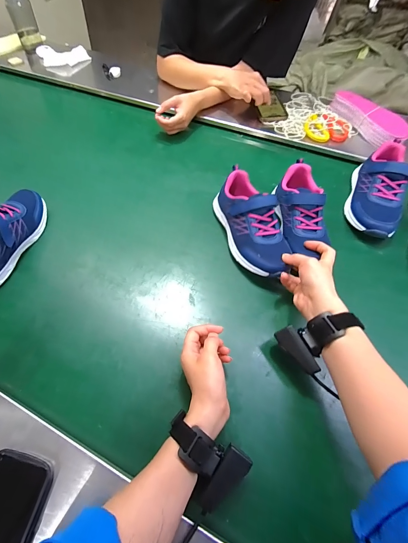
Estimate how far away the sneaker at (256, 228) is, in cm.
48.1
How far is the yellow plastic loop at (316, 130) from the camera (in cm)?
66.5
